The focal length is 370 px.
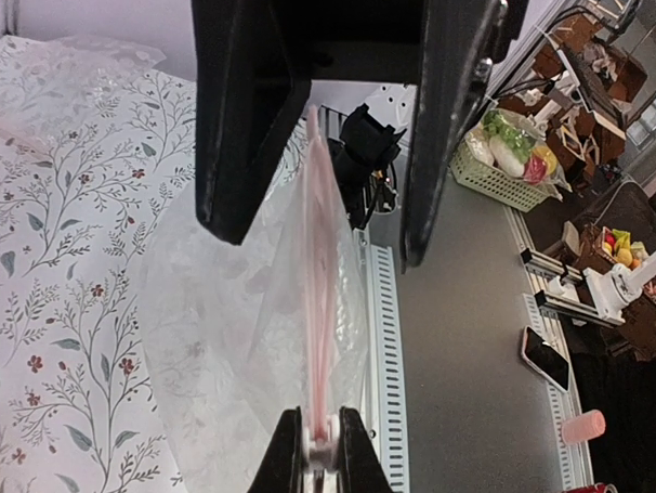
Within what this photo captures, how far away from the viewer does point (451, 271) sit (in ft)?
2.004

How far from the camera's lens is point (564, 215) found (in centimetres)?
287.8

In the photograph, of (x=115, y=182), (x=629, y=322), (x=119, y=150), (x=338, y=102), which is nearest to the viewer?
(x=115, y=182)

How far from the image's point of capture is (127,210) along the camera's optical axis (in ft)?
1.336

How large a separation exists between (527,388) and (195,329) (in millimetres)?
531

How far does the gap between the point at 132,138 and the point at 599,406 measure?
3.646 feet

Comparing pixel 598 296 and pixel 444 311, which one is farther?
pixel 598 296

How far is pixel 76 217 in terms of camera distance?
1.207 feet

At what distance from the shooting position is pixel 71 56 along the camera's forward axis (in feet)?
1.643

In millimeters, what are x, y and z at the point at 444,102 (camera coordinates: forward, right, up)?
(61, 21, 26)

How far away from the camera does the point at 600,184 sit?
3.933m

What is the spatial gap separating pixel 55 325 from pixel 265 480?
353 millimetres

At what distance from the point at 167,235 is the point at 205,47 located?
373 mm

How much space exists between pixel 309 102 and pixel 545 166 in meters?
0.557

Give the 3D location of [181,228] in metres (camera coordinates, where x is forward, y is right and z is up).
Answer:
(0.412, -0.173, 0.021)

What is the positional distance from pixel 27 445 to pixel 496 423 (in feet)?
1.896

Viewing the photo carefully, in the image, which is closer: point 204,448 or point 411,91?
point 204,448

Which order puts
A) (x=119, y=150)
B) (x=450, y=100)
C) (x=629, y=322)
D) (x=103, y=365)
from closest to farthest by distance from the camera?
(x=450, y=100)
(x=103, y=365)
(x=119, y=150)
(x=629, y=322)

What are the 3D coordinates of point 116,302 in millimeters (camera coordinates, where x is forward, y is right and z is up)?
(342, -222, -61)

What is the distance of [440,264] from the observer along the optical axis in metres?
0.606

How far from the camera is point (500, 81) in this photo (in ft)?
2.125

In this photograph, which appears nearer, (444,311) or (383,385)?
(383,385)

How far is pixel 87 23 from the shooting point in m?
0.535
